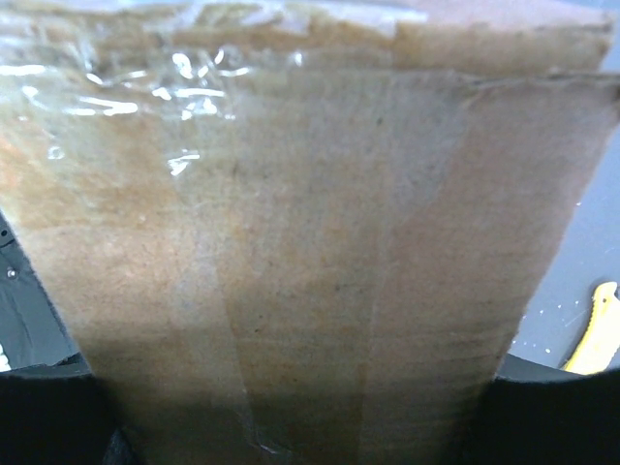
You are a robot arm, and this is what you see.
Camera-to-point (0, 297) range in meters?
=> 0.35
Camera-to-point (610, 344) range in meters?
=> 0.30
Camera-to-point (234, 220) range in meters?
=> 0.05
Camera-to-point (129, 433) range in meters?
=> 0.03
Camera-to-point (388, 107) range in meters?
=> 0.04
